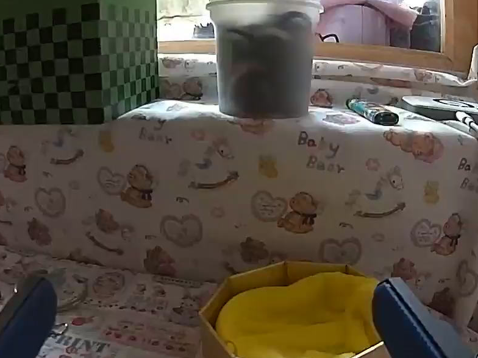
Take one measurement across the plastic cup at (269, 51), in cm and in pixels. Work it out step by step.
Actual size ~ 7.6 cm
Opposite edges: (216, 51), (313, 51)
Size in the image = 313 - 216 = 97 px
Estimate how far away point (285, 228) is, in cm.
29.0
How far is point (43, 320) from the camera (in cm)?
9.1
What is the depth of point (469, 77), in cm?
34.0
